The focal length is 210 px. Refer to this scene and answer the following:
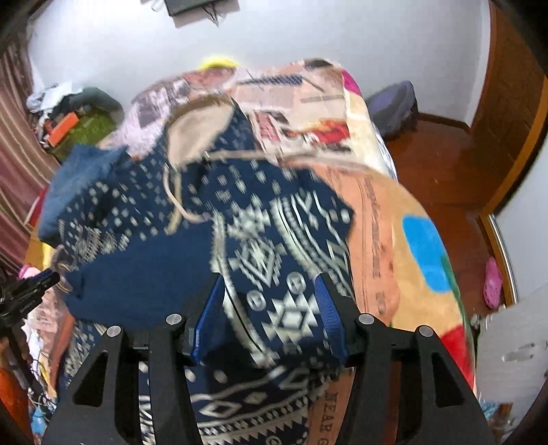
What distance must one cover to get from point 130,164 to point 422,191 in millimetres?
1227

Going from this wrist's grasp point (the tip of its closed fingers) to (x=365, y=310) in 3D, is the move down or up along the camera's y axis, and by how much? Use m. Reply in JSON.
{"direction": "down", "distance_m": 0.032}

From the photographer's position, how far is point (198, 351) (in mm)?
64

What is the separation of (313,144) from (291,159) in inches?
6.98

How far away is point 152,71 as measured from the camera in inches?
40.07

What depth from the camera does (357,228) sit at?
0.198m

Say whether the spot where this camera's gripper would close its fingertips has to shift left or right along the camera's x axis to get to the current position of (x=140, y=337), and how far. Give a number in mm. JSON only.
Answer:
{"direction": "left", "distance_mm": 51}

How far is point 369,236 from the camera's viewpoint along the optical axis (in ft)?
0.641

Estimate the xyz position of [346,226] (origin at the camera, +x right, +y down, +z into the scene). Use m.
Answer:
(0.071, 0.000, 0.183)

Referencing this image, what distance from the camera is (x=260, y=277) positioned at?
15.2 cm

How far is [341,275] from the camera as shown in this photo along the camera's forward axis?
15.1 cm

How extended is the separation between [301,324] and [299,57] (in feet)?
4.817

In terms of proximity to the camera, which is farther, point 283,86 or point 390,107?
point 390,107

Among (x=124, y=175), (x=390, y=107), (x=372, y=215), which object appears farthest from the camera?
(x=390, y=107)

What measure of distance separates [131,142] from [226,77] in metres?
0.379

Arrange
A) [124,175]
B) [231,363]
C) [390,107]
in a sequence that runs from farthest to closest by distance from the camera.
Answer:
[390,107] > [124,175] > [231,363]

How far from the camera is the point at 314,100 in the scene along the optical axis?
51.2cm

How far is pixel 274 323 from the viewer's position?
0.418 feet

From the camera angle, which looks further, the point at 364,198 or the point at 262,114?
the point at 262,114

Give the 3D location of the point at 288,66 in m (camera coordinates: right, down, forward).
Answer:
(0.065, -0.512, 0.532)

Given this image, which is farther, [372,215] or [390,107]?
[390,107]

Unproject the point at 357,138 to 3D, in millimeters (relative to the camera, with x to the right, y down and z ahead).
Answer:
(213, -208, 436)

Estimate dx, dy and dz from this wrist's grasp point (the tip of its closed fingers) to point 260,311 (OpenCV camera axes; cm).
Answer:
(-0.6, 2.1, 0.5)

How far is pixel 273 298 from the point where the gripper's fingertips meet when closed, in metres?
0.017

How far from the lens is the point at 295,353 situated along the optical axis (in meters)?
0.115

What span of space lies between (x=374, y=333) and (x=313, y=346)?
0.066 meters

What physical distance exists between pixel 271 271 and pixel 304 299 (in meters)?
0.033
